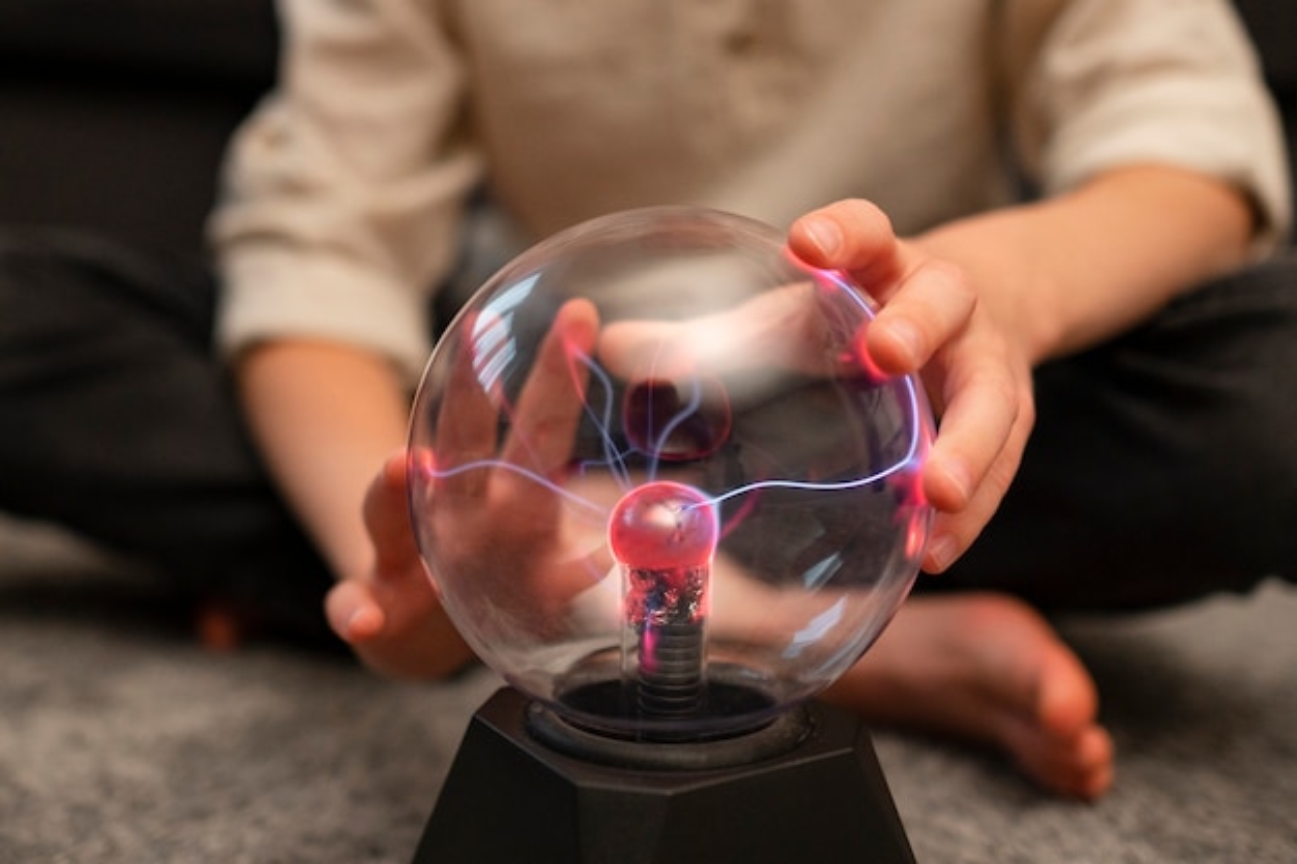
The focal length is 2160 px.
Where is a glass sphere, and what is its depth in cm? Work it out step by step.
Position in the image: (666, 477)
Opposite edges: (574, 228), (765, 722)
Size in pixels = sqrt((765 - 574)^2 + (722 - 228)^2) = 530 px
Physical size ≈ 14.5 cm
Depth = focal length * physical size / size in pixels = 2160 * 14.5 / 530 = 59.1 cm
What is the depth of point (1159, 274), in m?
0.817
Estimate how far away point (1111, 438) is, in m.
0.840
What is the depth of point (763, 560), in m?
0.591
